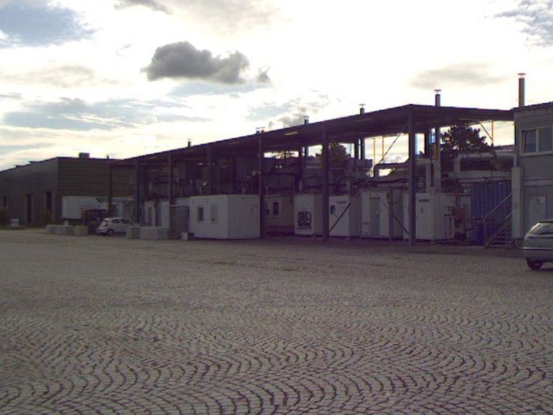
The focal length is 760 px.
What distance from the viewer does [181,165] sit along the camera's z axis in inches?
2666

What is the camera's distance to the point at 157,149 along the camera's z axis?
72917mm

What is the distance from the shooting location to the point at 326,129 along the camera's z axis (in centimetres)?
5551

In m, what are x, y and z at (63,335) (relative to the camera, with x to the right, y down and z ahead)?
(-2.37, 1.38, 8.82)

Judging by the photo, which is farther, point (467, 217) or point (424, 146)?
point (424, 146)

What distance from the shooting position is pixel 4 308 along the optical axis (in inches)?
456

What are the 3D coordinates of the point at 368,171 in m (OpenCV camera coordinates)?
(6.04, -2.25, 49.25)

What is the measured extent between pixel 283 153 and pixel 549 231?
3687cm

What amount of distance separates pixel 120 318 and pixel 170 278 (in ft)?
24.4

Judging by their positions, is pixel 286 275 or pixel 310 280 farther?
pixel 286 275

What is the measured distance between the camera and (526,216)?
102 feet

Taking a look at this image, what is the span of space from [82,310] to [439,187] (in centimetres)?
3185

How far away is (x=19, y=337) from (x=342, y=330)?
141 inches

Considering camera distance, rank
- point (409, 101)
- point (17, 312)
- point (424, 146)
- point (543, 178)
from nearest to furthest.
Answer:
point (17, 312), point (543, 178), point (409, 101), point (424, 146)

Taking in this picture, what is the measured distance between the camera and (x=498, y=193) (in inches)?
1417

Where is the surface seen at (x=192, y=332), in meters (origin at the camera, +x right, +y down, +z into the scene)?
(-0.93, 1.36, 8.78)

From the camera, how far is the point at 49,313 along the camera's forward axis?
35.3 feet

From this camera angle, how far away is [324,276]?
17.7 m

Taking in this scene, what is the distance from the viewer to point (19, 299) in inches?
518

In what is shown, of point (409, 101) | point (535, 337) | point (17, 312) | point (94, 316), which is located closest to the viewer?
point (535, 337)

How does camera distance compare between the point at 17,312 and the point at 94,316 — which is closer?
the point at 94,316

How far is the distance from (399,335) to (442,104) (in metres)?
35.0

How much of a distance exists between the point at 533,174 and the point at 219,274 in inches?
683
